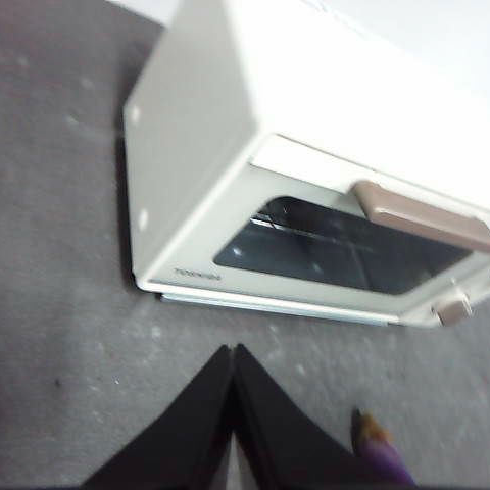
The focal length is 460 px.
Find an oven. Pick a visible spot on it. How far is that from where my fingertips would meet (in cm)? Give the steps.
Where the fingertips would meet: pixel (237, 357), depth ≈ 12.3 cm
Oven: pixel (307, 153), depth ≈ 25.6 cm
Forward = object depth − fingertip depth = 25.6 − 12.3 = 13.3 cm
Right of the fingertips ≈ 4.0 cm
Down from the fingertips ≈ -8.1 cm
Distance = √(forward² + right² + down²) = √(13.3² + 4.0² + (-8.1)²) = 16.1 cm
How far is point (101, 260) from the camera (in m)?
0.38
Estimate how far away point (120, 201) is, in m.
0.43
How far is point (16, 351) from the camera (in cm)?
30.8
